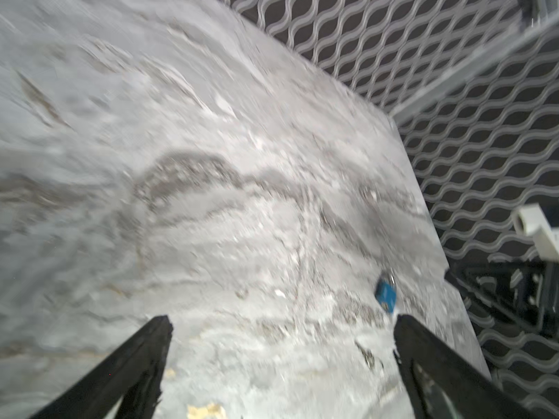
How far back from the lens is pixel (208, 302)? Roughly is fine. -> About 23 centimeters.
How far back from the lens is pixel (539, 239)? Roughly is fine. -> About 27 centimeters.
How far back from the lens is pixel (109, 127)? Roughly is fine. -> About 23 centimeters.
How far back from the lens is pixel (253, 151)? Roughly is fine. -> About 33 centimeters.
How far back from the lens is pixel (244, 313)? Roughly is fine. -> About 25 centimeters.
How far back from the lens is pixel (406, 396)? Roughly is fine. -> About 36 centimeters.
